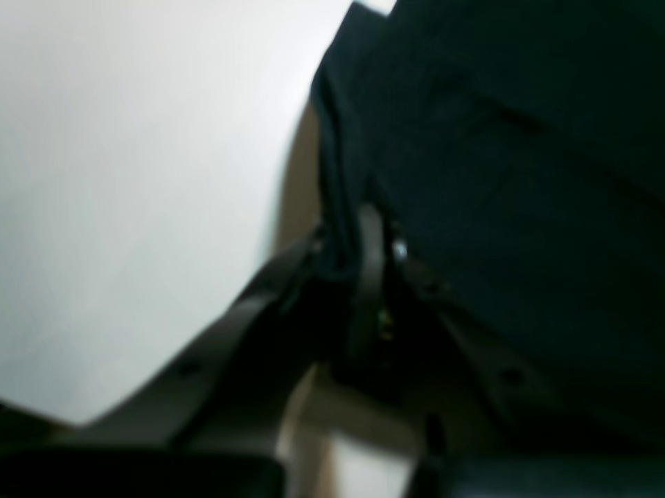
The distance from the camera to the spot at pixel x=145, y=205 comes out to 14.7 cm.
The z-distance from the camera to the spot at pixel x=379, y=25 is 16.7 cm.
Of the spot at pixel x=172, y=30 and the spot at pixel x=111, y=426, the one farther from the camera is the spot at pixel x=172, y=30.
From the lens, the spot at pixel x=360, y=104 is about 16.0 cm away.
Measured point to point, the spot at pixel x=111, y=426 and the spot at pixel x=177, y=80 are 14.2 cm apart.
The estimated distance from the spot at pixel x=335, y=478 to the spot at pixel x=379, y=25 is 19.1 cm.
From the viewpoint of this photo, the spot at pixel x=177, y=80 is 15.5 cm away.
